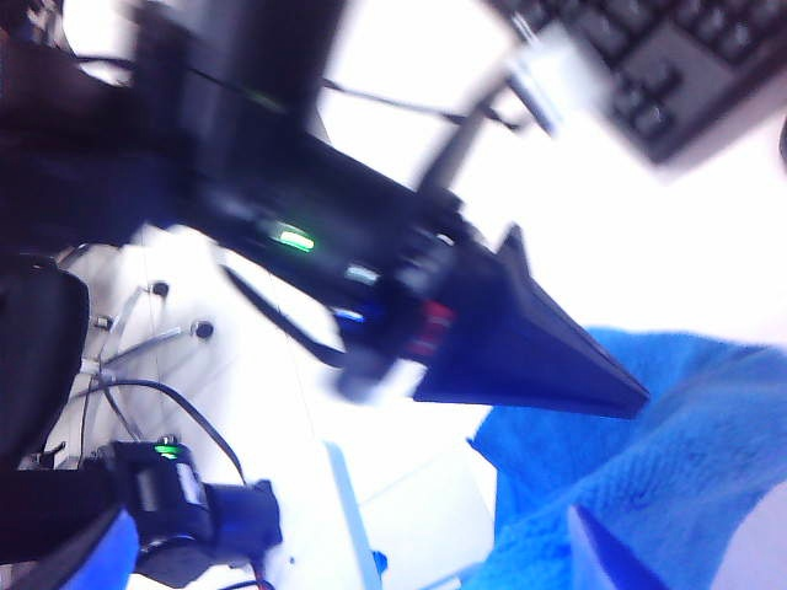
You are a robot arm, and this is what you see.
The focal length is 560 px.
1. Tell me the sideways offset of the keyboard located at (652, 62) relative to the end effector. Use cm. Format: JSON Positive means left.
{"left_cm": -15.5}
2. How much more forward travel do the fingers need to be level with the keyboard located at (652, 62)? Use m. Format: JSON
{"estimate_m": 0.305}
